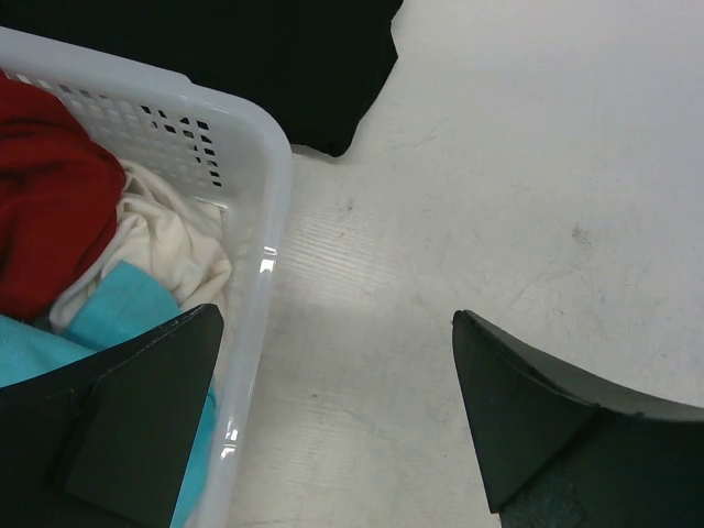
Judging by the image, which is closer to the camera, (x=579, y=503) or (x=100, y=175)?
(x=579, y=503)

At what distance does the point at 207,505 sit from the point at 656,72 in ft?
1.549

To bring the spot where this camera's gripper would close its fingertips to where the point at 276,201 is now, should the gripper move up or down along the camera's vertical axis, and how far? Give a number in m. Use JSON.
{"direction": "up", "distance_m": 0.051}

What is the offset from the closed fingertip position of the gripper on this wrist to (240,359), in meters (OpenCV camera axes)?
(-0.050, 0.028, 0.068)

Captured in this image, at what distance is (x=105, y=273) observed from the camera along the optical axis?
23.7cm

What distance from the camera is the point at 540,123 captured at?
0.357m

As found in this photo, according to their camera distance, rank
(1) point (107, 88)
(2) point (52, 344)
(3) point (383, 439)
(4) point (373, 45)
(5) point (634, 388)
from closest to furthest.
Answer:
1. (2) point (52, 344)
2. (1) point (107, 88)
3. (4) point (373, 45)
4. (3) point (383, 439)
5. (5) point (634, 388)

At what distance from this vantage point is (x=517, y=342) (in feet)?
0.359

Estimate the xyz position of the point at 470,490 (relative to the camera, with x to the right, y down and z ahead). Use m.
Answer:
(0.095, 0.174, 0.338)

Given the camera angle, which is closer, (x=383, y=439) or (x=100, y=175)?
(x=100, y=175)

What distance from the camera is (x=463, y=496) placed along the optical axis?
0.337m

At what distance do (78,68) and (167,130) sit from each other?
0.162 feet

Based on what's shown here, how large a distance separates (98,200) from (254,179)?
0.082 m

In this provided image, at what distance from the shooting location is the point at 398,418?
1.094 feet

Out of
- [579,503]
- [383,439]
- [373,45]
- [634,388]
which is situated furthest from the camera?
[634,388]

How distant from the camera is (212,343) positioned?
0.472 feet

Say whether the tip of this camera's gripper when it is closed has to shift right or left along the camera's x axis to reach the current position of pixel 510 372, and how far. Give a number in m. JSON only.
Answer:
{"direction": "right", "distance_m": 0.041}

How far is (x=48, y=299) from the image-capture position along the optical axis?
0.694ft

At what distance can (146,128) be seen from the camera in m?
0.246

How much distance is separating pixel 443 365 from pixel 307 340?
0.357ft

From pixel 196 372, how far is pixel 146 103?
6.40 inches

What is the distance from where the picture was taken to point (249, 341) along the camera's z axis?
219 millimetres

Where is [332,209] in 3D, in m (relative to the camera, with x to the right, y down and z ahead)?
(-0.013, -0.046, 0.332)

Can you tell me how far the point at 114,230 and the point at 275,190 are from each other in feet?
0.311

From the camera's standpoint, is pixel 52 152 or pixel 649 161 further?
pixel 649 161

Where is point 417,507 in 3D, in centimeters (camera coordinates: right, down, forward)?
(5.2, 18.5, 33.3)

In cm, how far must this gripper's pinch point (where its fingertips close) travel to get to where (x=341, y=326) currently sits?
18.3
